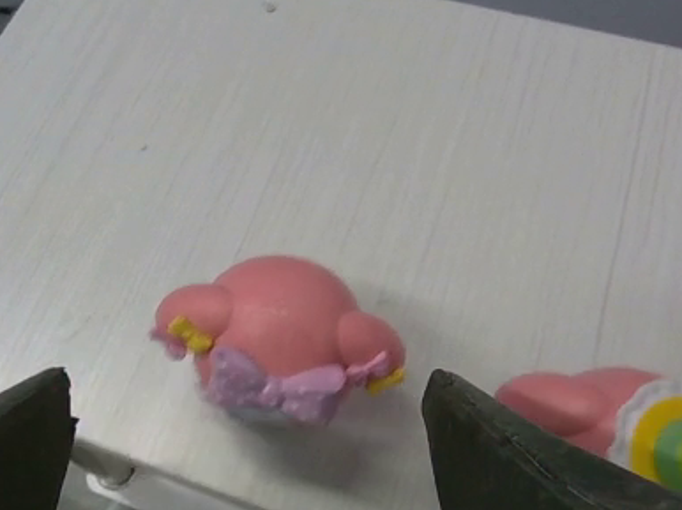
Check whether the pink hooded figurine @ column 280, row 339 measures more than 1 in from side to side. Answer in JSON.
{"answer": true}

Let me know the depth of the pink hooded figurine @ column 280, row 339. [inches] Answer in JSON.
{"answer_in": 6}

